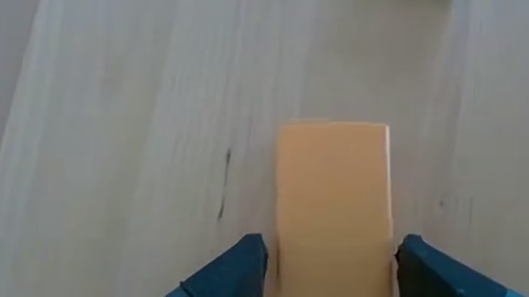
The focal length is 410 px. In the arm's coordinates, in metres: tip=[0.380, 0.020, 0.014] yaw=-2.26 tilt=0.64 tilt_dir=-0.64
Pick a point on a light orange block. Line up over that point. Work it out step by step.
Light orange block: at (334, 228)
Where the gripper would land: (330, 259)
Offset right in the image ≈ 0.001 m
Offset up in the image ≈ 0.008 m
Image right, in the arm's axes = (cos(yaw), sin(yaw)) = (cos(-2.26), sin(-2.26)) = (-0.636, -0.772)
Image up, in the arm's axes = (-sin(yaw), cos(yaw)) = (0.772, -0.636)
Move = offset right × image right + offset up × image up = 0.001 × (-0.636, -0.772) + 0.008 × (0.772, -0.636) = (0.006, -0.006) m
New position = tip + move = (0.380, 0.020) + (0.006, -0.006) = (0.386, 0.014) m
Distance to move = √(0.006² + (-0.006)²) = 0.008 m
Already lined up (within 0.02 m)? 0.008 < 0.02, so yes
